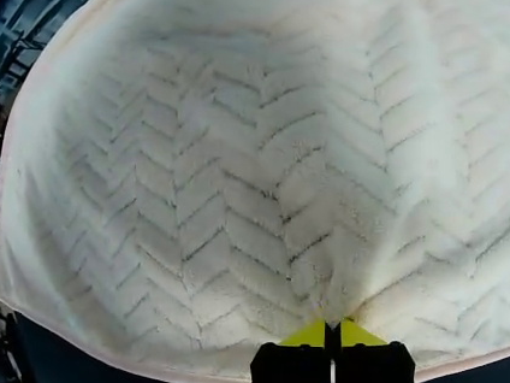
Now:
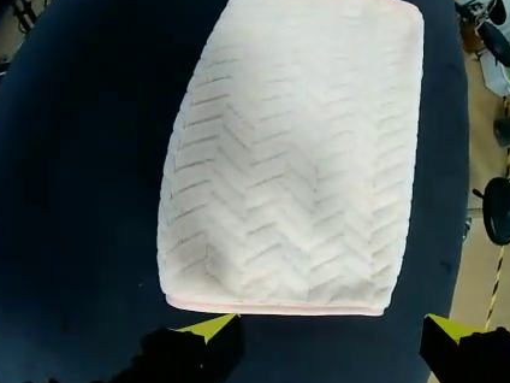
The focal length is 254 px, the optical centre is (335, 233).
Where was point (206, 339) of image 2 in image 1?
on the gripper
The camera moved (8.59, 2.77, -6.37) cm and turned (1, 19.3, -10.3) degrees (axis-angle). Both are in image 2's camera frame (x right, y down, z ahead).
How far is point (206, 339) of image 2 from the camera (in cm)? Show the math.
In image 1: it moves with the camera, so can't triangulate
Estimated depth ~ 7.4 cm
